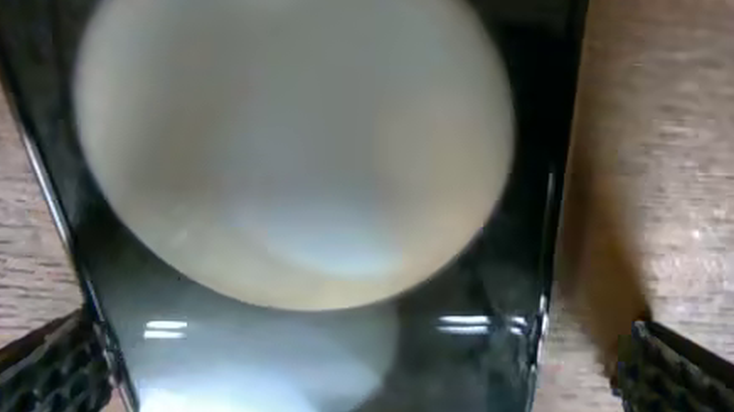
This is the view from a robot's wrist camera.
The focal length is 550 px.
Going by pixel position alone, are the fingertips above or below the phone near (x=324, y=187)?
The fingertips appear below the phone near (x=324, y=187) in the photo.

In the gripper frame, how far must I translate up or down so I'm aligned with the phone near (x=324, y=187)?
Looking through the wrist camera, the vertical separation between the gripper's forward line and the phone near (x=324, y=187) is 0.033 metres up.

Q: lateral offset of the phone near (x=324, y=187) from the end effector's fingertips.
The left/right gap between the gripper fingers and the phone near (x=324, y=187) measures 0.007 metres to the left.

